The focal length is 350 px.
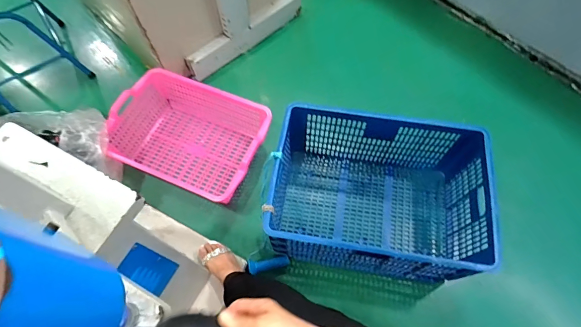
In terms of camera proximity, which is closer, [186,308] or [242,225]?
[186,308]

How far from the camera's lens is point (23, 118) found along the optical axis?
3.818 feet

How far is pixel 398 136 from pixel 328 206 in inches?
12.91

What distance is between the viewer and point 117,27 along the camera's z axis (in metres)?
1.437

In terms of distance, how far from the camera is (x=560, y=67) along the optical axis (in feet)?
3.704

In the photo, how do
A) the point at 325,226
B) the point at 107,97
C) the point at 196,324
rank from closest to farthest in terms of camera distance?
the point at 196,324, the point at 325,226, the point at 107,97

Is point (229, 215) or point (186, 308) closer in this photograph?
point (186, 308)

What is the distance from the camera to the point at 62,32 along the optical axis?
1509 mm

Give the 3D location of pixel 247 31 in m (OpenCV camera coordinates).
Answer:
(-0.166, -0.515, 1.368)

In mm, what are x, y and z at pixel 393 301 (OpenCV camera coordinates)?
(317, 426, 1083)

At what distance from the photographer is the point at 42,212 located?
471mm

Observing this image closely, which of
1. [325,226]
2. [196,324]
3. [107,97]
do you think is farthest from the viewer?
[107,97]

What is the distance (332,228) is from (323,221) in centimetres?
3.6

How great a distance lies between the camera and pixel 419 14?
5.129 ft

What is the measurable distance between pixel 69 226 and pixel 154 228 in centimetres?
61.6

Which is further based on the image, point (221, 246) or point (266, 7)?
point (266, 7)

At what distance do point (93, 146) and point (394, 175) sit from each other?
0.964 m

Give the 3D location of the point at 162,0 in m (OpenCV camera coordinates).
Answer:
(-0.443, -0.567, 1.219)

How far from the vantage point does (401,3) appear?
5.286 ft

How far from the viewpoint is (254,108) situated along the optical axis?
123.6cm

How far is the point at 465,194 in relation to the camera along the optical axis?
1.031 meters

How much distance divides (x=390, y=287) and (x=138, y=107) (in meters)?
1.033

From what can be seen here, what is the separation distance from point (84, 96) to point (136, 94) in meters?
0.351
